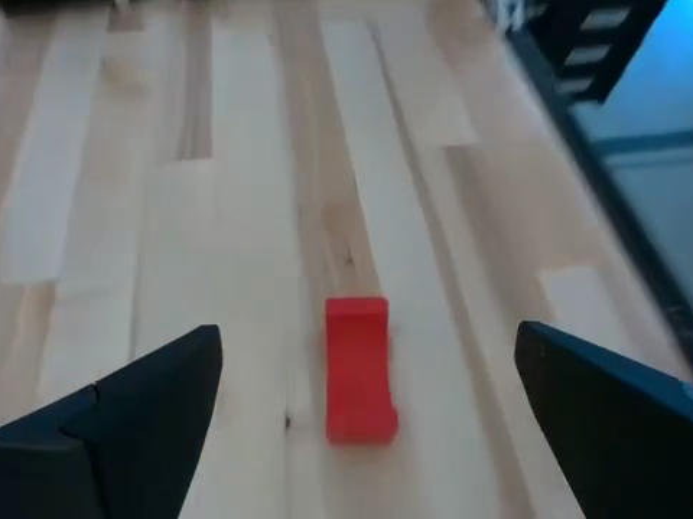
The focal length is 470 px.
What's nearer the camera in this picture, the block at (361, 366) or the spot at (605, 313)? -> block at (361, 366)
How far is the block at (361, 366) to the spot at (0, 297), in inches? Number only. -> 8.0
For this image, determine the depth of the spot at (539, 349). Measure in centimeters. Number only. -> 9.8
